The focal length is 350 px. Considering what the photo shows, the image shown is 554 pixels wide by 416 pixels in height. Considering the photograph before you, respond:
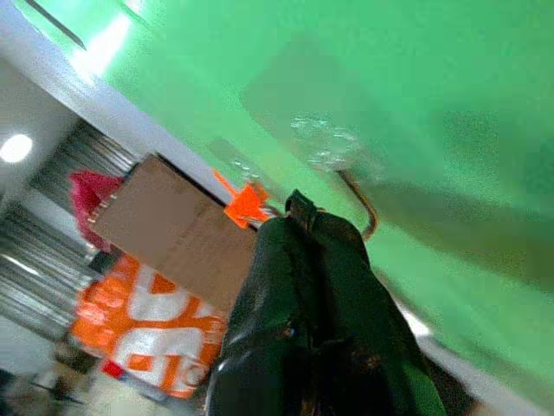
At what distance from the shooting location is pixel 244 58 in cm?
7.6

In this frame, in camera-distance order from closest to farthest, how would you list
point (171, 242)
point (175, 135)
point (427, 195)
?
1. point (427, 195)
2. point (175, 135)
3. point (171, 242)

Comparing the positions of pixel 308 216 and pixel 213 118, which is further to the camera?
pixel 213 118

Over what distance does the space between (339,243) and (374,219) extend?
0.033m

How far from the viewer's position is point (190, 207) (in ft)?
1.991

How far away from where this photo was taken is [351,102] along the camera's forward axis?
6.5 centimetres

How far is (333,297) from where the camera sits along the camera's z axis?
64 millimetres

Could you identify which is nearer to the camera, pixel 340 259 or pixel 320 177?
pixel 340 259

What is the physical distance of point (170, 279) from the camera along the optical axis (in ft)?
2.020

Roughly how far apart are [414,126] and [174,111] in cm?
14.6

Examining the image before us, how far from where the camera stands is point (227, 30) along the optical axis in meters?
0.072

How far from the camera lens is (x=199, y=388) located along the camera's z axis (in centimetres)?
78.2

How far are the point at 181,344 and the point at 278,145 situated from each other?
0.754 meters

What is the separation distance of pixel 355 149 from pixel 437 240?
38 mm

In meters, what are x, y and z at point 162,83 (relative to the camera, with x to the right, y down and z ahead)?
(-0.047, -0.050, 0.143)

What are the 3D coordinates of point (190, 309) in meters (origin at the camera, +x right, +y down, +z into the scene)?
(-0.186, 0.230, 0.754)

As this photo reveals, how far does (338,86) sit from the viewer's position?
0.064 meters

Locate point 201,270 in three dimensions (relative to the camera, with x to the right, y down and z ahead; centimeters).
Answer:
(-13.4, 12.0, 62.4)

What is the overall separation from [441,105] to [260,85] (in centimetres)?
4.3

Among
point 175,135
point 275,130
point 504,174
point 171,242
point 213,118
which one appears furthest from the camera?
point 171,242

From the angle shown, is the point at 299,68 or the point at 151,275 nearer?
the point at 299,68

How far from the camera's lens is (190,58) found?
97 millimetres

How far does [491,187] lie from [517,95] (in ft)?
0.069
